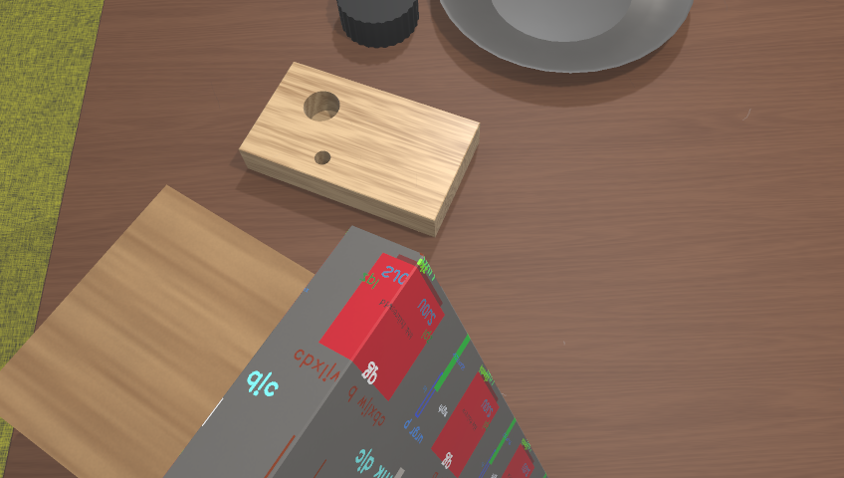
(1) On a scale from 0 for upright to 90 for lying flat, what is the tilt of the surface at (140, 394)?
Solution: 90 deg
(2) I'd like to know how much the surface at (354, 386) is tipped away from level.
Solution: 71 deg
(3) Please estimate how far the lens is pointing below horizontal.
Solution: 64 deg
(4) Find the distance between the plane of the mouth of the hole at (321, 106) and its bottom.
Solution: 2.1 centimeters
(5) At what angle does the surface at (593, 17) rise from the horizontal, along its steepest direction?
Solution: 0 deg
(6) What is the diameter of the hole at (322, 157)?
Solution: 1.0 centimeters
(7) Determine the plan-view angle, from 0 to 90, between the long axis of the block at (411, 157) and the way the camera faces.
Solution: 63 deg
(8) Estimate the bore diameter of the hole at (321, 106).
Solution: 2.3 centimeters
